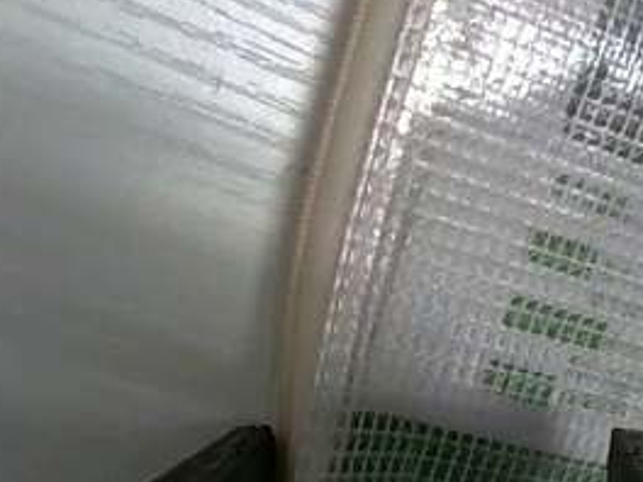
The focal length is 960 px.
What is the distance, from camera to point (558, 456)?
159mm

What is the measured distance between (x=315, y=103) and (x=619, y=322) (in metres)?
0.063

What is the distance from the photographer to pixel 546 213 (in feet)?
0.501

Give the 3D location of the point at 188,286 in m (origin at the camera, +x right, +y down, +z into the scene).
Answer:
(-0.019, 0.007, 0.142)

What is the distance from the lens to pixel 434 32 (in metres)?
0.145

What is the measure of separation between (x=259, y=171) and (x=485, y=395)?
5.1 cm

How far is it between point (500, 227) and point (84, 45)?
65 mm

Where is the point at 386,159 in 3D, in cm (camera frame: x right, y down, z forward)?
(1.0, -1.2, 14.6)

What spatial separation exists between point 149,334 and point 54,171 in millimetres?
26

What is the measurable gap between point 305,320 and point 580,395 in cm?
5.0

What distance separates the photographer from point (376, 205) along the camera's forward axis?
146mm

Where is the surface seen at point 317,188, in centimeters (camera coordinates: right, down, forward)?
(0.0, -0.7, 14.4)

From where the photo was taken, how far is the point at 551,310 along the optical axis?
0.508 feet

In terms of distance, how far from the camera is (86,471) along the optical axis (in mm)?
141

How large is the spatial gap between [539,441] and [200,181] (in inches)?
2.76

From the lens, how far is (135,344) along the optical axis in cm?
14.1

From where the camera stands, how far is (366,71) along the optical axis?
144 mm

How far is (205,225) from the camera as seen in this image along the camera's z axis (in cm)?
14.1
